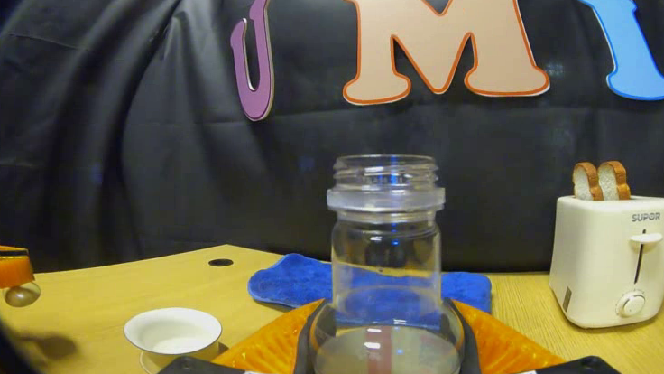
> Determine whether the teacup near (173, 331) is positioned farther from the camera than point (452, 265). Reply YES or NO.
NO.
> The white toaster near (615, 259) and point (298, 98): which is further from the camera?
Point (298, 98).
> Depth estimate for point (162, 80), please. In millimeters, please.
Roughly 856 millimeters.
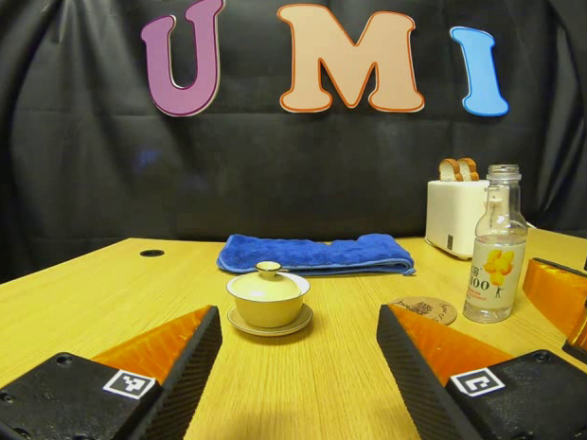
> Determine whether point (114, 189) is positioned farther from the camera than the lidded teacup near (269, 295). Reply YES or NO.
YES.
> Point (391, 249) and point (295, 26): which is further from the camera?
Point (295, 26).
> Depth estimate for point (408, 94), please. In millimeters, please.
Roughly 602 millimeters.
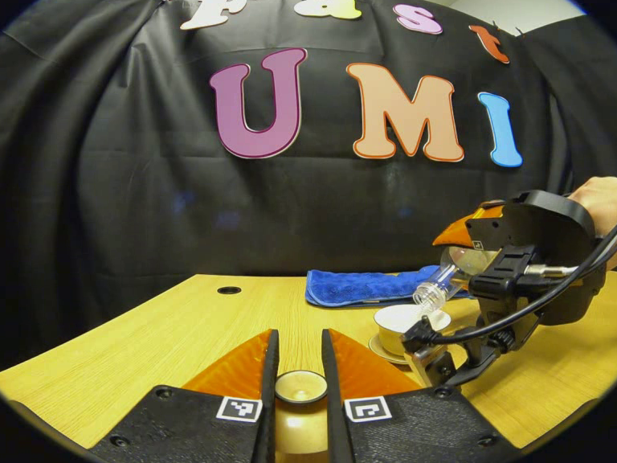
> Determine whether point (147, 317) is positioned farther from the camera than point (403, 46). Reply YES or NO.
NO.
> Depth estimate for point (361, 57), please. In millimeters, please.
Roughly 565 millimeters.
